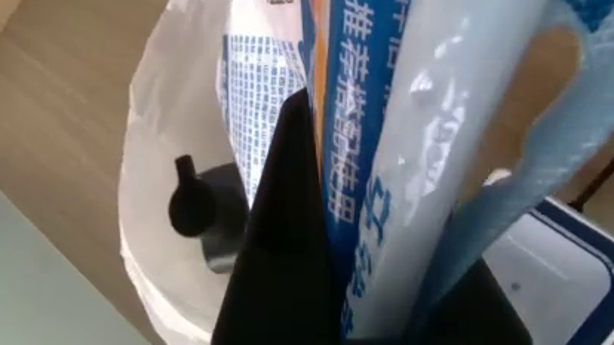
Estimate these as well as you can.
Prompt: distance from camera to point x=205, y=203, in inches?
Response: I'd say 10.5 inches.

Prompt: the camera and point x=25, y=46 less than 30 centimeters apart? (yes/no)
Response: No

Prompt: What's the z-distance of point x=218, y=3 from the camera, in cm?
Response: It's 36.5 centimeters away.

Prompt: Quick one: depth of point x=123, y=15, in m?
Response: Roughly 0.481 meters from the viewpoint.

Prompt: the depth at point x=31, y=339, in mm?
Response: Roughly 1315 millimeters.

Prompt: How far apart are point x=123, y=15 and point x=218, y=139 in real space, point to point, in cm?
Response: Roughly 20.1 centimeters in a straight line.

